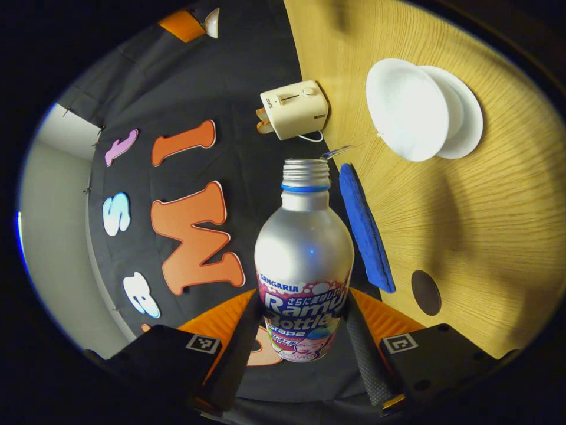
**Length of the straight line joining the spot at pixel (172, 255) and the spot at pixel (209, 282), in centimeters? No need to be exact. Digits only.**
15

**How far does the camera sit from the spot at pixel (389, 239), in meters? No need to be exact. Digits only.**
0.32

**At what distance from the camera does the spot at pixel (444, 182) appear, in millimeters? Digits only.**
138

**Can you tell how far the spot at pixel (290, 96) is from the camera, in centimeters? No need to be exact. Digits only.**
37

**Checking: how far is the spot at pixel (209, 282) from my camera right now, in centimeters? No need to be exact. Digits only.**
47

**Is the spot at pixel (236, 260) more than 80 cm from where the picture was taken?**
no

